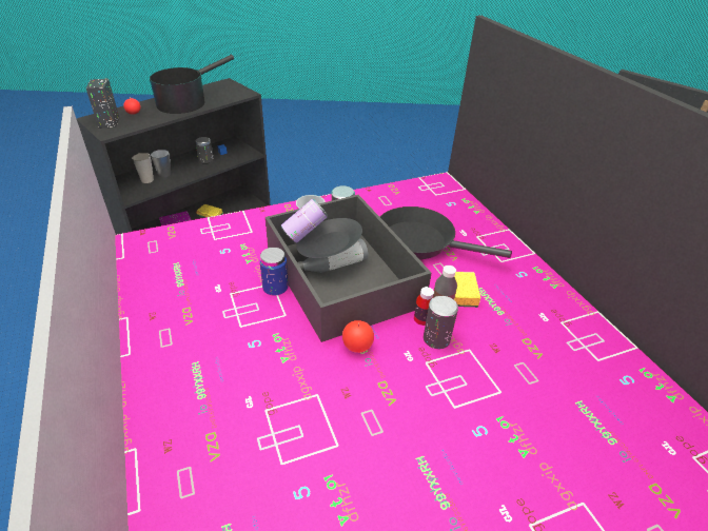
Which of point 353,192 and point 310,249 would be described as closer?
point 310,249

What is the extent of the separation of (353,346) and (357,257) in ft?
1.082

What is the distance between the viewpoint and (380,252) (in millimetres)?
1451

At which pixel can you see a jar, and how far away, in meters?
(274, 271), 1.262 meters

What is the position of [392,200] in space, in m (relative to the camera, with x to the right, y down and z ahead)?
(0.131, -0.222, 1.707)

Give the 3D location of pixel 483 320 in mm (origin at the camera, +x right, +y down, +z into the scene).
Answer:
(329, 142, 1286)

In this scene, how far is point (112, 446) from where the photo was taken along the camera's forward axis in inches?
34.29

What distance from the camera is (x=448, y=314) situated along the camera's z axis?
112.8cm

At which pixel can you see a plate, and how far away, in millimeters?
[330, 238], 1401 millimeters

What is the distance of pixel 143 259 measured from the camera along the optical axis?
1.418m

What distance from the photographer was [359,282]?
137.3cm

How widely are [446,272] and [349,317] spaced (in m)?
0.256

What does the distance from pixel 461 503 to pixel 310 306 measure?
1.764 feet

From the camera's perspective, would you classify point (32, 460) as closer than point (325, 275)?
Yes

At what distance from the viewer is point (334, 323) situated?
1.186 m

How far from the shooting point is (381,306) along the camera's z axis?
122.7 cm

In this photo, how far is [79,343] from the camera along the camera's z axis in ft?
2.640

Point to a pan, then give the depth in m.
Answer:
(430, 233), 1.562 m

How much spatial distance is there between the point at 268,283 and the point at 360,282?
258 millimetres

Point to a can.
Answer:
[440,321]
